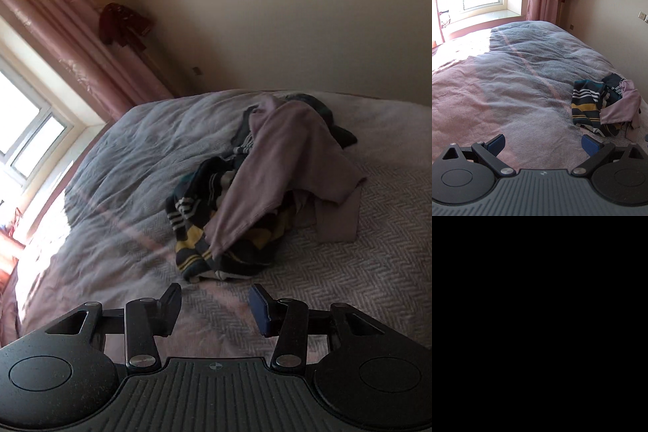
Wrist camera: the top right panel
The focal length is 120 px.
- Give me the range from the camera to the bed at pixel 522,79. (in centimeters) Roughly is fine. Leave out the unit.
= 54
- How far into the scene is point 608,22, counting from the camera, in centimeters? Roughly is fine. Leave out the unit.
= 108
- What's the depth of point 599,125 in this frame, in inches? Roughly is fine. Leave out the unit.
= 16
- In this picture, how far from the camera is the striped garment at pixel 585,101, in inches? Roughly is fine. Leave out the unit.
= 18
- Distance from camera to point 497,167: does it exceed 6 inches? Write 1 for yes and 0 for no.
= 0
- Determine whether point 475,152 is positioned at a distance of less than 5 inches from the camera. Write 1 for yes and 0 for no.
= 1
